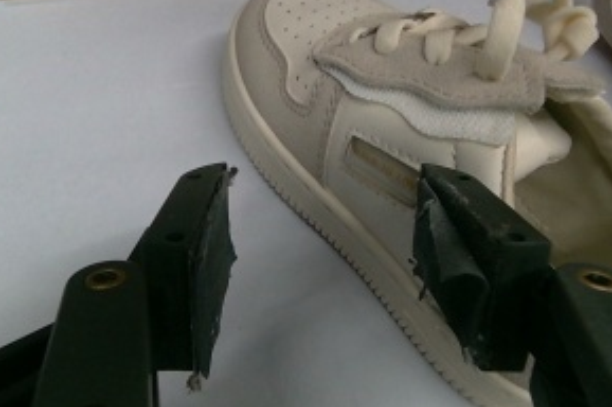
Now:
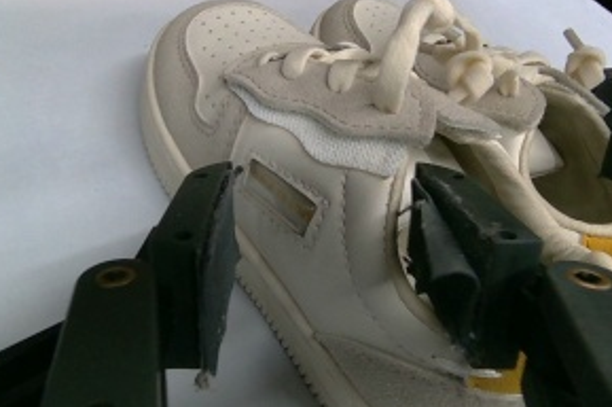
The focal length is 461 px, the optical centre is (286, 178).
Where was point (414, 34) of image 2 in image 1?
moved
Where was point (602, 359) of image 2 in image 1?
on the gripper
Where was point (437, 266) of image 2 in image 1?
on the gripper
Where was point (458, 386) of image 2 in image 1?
out of view
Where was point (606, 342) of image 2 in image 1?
on the gripper
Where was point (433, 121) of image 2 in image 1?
moved
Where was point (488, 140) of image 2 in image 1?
moved
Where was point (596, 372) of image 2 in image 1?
on the gripper
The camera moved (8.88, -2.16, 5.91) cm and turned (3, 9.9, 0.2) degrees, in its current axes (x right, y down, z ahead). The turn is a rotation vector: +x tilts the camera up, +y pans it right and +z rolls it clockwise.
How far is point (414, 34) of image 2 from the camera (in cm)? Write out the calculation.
Match in image 1: it moved, so can't triangulate
Estimated depth ≈ 9.4 cm
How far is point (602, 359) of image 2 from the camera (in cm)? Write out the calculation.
Match in image 1: it moves with the camera, so can't triangulate
Estimated depth ≈ 5.3 cm
